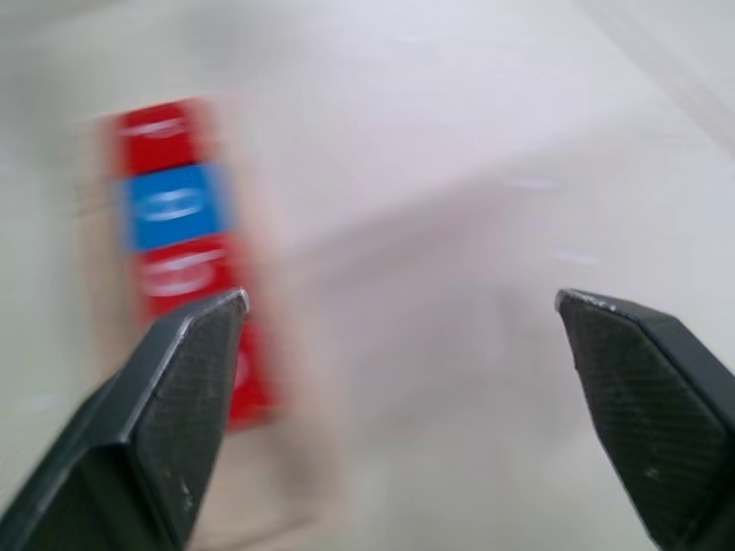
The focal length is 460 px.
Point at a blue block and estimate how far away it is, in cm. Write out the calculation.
Position in the image: (172, 206)
Edges: (124, 217), (217, 196)
Size in pixels = √((217 - 124)² + (217 - 196)²) = 95 px
Real size ≈ 2.9 cm
Distance from the camera = focal length · real size / size in pixels = 460 · 2.9 / 95 = 14.0 cm
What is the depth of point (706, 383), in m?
0.061
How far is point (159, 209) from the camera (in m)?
0.143
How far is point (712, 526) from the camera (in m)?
0.060
